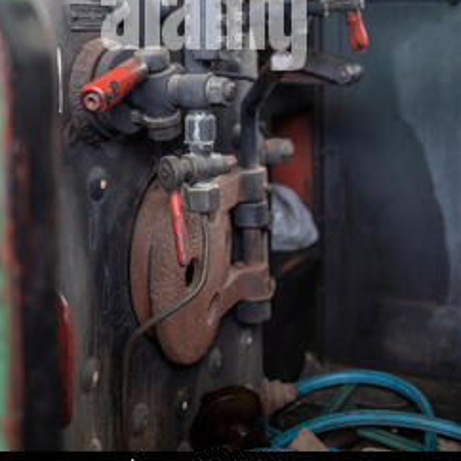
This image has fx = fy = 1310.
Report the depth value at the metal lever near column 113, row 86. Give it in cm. 227.4 cm
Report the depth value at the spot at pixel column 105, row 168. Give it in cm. 246.9 cm
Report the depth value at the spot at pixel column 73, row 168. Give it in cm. 237.8 cm
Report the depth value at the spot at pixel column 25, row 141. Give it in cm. 157.1 cm
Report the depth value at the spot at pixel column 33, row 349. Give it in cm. 157.5 cm
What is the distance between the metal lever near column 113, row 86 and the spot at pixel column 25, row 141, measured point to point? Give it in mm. 707 mm
